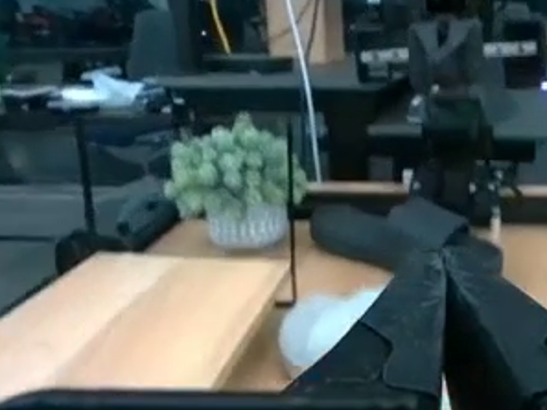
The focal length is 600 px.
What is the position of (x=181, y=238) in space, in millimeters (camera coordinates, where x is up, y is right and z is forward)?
(-41, -112, 793)

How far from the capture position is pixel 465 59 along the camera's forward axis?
1.728 ft

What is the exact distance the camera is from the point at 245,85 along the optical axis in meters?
1.197

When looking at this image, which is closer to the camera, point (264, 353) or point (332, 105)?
point (264, 353)

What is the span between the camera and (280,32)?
1359 mm

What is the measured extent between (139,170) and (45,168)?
64.3cm

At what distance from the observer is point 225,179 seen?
0.678 m

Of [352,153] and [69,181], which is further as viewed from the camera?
[69,181]

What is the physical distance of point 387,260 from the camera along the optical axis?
642 mm

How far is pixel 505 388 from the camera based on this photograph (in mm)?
63

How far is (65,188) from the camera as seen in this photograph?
3.970 metres

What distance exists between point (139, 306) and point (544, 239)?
18.91 inches

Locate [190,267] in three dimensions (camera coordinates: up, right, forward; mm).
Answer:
(-57, -73, 580)

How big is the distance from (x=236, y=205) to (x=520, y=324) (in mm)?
620

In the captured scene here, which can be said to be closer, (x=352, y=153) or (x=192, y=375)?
(x=192, y=375)

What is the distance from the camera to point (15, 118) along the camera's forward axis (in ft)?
8.113

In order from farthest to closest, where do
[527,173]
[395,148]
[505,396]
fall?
[395,148], [527,173], [505,396]

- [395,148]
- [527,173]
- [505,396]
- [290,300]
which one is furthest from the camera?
[395,148]

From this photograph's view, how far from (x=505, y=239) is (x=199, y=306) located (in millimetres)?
403

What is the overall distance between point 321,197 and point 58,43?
3.339 metres

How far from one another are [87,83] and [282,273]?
7.332 feet

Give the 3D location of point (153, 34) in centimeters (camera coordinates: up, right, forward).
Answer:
(88.1, -59.8, 316.9)

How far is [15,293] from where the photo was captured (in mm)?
2859
